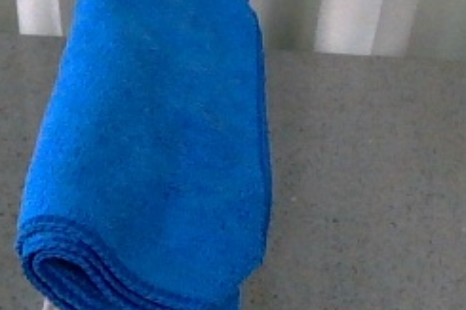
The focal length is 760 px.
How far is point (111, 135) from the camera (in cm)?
32.9
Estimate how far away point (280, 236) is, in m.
0.493
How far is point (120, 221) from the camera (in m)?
0.301
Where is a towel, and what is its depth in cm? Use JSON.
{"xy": [145, 202], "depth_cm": 31.7}
